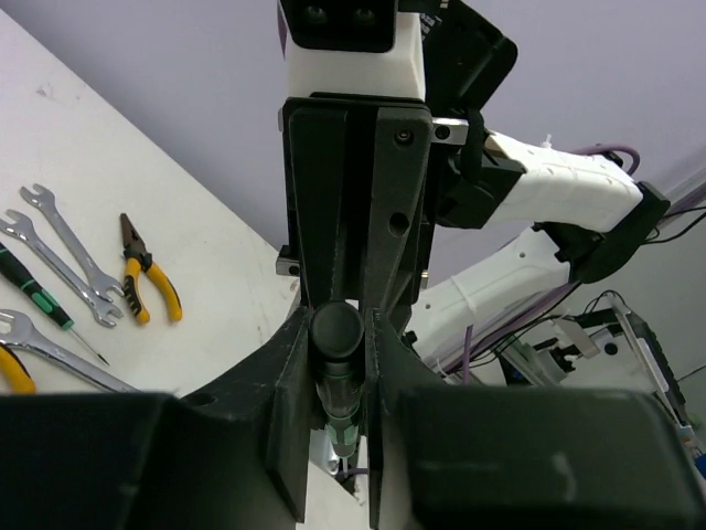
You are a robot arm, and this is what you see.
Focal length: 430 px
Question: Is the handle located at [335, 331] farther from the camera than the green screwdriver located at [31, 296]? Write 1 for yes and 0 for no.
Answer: 0

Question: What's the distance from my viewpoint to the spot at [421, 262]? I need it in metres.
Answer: about 0.214m

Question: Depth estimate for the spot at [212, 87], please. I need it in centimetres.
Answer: about 69.0cm

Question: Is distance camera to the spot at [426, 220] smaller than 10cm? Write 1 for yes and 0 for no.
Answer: 0

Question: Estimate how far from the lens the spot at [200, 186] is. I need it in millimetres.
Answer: about 706mm

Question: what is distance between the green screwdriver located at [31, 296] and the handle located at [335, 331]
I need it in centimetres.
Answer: about 37.5cm

